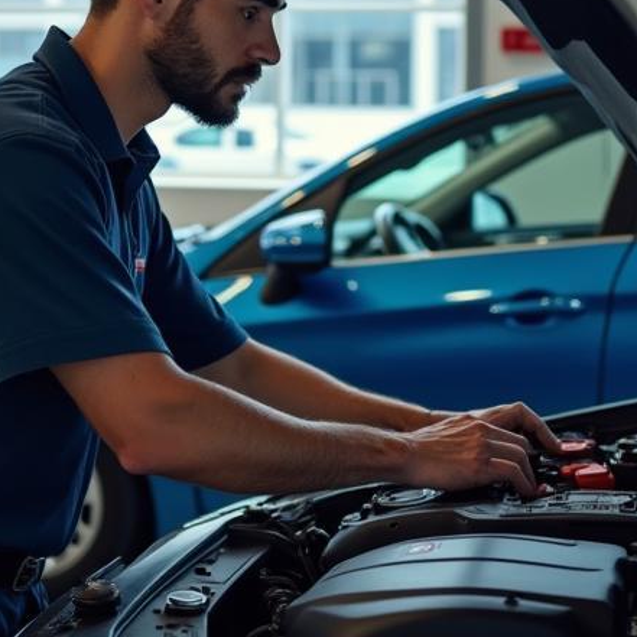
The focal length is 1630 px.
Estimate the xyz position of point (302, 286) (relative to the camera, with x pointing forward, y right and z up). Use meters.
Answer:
(3.96, -0.04, 0.08)

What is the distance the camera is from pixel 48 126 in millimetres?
1711

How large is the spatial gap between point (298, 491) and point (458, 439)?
0.20m

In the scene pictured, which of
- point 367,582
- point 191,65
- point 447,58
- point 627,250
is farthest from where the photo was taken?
point 447,58

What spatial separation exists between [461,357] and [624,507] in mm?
2019

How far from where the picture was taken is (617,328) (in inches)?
146

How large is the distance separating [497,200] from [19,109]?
2.55 metres

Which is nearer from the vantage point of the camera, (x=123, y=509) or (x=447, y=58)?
(x=123, y=509)

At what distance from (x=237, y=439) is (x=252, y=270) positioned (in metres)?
2.42

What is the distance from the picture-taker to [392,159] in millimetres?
4066

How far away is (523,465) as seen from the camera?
1.83 m

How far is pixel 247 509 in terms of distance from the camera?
2.06 m

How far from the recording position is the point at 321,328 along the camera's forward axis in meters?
3.90

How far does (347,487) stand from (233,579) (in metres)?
0.17

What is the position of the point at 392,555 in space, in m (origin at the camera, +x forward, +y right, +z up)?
(1.63, 0.07, -0.23)

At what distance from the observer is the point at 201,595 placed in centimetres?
172

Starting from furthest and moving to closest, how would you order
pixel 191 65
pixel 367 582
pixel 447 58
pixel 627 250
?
pixel 447 58
pixel 627 250
pixel 191 65
pixel 367 582

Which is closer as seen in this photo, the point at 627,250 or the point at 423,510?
the point at 423,510

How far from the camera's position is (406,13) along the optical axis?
321 inches

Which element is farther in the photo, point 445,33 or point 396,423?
point 445,33

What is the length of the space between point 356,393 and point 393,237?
5.90 ft

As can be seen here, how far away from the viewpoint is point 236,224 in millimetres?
4164

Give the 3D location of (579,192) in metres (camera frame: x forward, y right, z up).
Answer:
(4.04, 0.65, 0.31)
